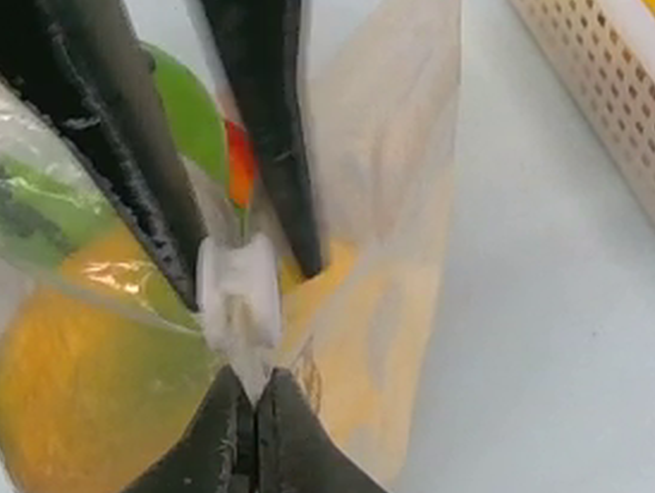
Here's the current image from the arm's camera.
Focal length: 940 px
The camera's distance to the zipper at <237, 288> comes out to 14.3 cm.
The additional distance from the camera to the spot at <472, 242>, beyond the spot at <70, 297>, is 20.5 cm.
The spot at <603, 29> is at a depth of 41.8 cm.
The distance from the zipper at <237, 288> to the spot at <70, 297> is 10.2 cm.
Of the spot at <577, 403> and the spot at <108, 329>, the one in front from the camera's view is the spot at <108, 329>.
Of the spot at <519, 173> and the spot at <8, 15>, the lower depth value goes to the spot at <8, 15>.
